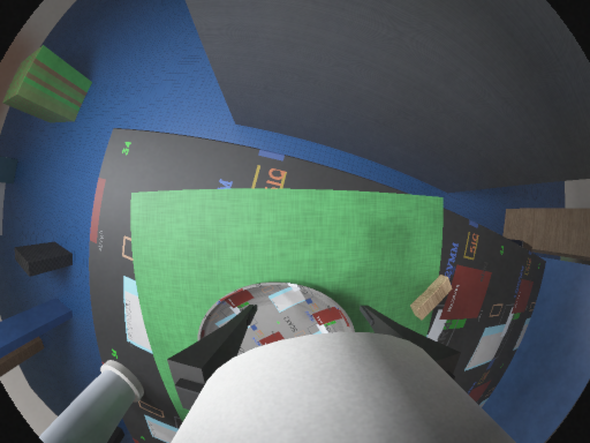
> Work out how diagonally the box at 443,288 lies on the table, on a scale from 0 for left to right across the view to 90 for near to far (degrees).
36
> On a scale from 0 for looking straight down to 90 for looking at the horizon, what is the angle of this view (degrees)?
6
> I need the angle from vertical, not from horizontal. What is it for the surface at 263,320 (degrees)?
90
